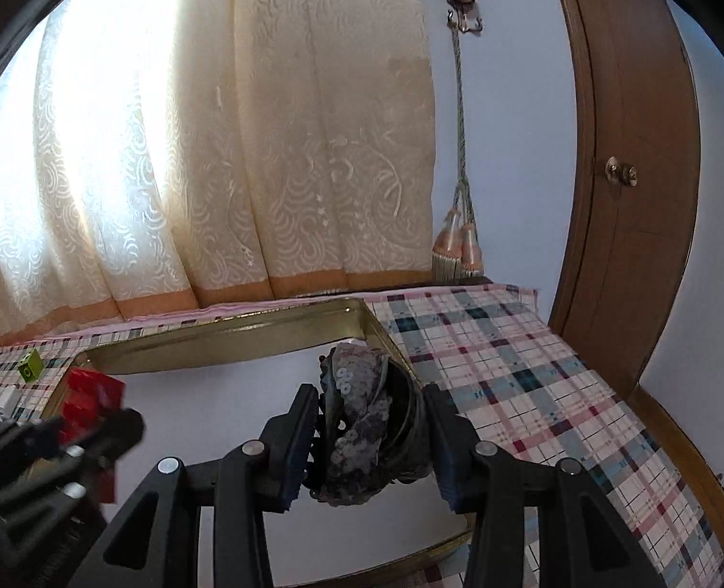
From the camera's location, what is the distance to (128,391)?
19.5 cm

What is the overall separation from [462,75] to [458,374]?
1.266 ft

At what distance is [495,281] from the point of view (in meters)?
0.469

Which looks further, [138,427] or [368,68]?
[368,68]

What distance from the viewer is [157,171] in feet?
0.843

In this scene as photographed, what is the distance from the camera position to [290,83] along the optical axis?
23.4 cm

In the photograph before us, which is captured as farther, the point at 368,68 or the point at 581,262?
the point at 581,262

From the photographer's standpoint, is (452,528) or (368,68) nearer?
(452,528)

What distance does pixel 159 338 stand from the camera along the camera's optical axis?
0.219m

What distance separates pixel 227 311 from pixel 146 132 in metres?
0.243

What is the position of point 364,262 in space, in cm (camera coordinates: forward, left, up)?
(36.2, -0.4, 3.8)

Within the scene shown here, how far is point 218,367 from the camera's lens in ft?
0.755

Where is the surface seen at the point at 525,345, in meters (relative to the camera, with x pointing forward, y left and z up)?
(0.253, -0.160, -0.048)

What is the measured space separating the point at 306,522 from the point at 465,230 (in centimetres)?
39.8

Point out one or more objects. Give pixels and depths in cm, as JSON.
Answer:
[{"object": "plaid cloth", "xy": [531, 379], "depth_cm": 21.3}]

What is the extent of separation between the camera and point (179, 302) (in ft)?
1.095

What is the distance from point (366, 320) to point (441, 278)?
0.662 ft

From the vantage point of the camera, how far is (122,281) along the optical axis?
301 millimetres
